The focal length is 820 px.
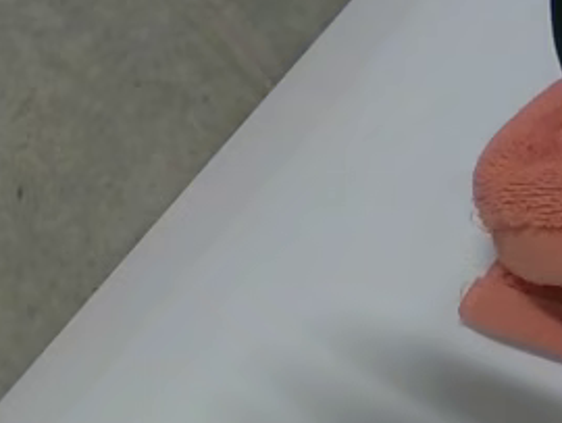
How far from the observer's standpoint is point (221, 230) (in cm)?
53.4

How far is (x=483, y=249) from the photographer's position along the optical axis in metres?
0.303

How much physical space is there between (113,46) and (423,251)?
40.8 cm

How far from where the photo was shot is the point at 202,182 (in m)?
0.656

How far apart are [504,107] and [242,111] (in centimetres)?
36.3

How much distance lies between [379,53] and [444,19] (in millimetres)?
59

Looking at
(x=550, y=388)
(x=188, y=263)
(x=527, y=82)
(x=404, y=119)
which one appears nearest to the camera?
(x=550, y=388)

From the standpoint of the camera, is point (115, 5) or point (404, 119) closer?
point (404, 119)

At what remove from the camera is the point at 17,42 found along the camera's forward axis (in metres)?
0.630

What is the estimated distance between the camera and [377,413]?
0.906 feet

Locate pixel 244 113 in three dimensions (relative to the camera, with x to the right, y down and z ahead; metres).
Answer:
(-0.032, -0.083, 0.706)

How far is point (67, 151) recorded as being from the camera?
0.652 m

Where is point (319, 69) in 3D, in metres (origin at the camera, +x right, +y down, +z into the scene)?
(0.028, -0.108, 0.640)

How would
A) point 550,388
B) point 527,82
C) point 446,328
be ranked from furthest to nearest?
point 527,82, point 446,328, point 550,388

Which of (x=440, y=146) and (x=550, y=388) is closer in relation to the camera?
(x=550, y=388)

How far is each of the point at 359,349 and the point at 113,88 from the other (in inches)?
16.38

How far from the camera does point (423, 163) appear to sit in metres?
0.387

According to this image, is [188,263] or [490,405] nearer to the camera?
[490,405]

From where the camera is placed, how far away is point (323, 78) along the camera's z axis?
61.5 centimetres

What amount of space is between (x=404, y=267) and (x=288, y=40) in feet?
1.385

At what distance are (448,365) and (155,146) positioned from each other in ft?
1.488

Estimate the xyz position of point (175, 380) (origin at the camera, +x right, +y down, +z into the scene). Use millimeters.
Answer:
(-54, 87, 413)

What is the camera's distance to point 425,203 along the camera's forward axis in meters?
0.358
